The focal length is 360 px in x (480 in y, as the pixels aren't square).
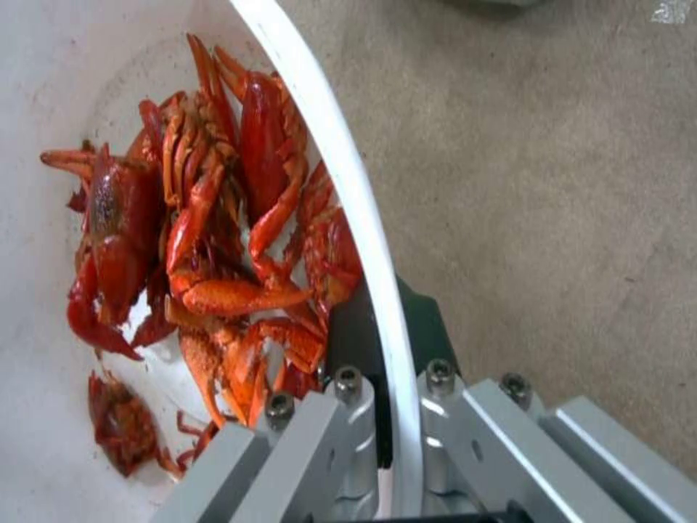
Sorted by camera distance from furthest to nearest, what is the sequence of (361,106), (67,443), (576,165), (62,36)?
1. (361,106)
2. (576,165)
3. (67,443)
4. (62,36)

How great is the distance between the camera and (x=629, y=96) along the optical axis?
0.593 m

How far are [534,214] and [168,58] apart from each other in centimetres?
66.1

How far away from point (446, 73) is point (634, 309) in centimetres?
47.0

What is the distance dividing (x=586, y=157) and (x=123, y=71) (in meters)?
0.705

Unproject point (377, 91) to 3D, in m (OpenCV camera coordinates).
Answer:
(0.066, -0.284, 0.787)

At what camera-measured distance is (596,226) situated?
2.038ft

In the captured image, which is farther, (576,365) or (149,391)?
(576,365)

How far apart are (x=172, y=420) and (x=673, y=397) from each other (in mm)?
759

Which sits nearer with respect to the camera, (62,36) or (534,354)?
(62,36)

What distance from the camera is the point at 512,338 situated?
0.681 meters

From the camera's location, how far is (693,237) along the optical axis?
57.0 centimetres

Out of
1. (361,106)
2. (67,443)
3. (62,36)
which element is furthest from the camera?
(361,106)

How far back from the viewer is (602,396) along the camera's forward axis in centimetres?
62.3

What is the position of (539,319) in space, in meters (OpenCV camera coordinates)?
(0.360, 0.081, 0.661)

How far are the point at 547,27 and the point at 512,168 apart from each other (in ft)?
0.640

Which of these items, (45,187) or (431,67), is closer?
(45,187)

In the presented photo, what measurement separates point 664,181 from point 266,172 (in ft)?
2.330

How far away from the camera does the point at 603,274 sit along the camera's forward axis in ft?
2.028

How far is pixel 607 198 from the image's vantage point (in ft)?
2.013

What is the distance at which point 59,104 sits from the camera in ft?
0.538

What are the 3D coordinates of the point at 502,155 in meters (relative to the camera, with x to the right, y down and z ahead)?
(0.300, -0.154, 0.684)

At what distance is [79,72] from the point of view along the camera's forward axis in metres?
0.161
